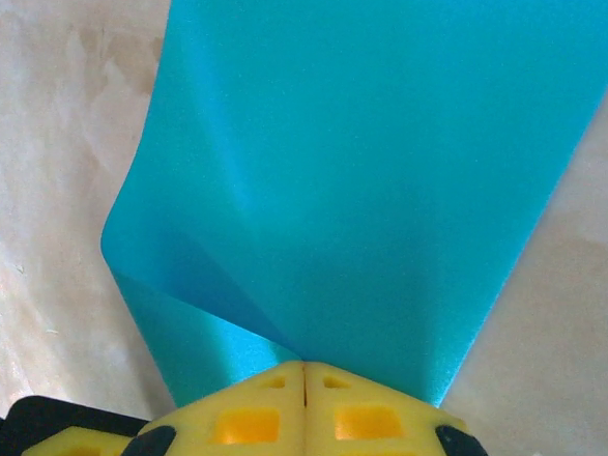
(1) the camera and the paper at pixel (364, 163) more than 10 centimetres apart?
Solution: No
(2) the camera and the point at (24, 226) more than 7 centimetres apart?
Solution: Yes
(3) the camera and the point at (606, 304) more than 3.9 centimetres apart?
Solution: Yes
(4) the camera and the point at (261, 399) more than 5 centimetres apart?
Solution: Yes
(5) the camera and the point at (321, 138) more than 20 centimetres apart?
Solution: No
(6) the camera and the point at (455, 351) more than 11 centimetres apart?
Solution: No
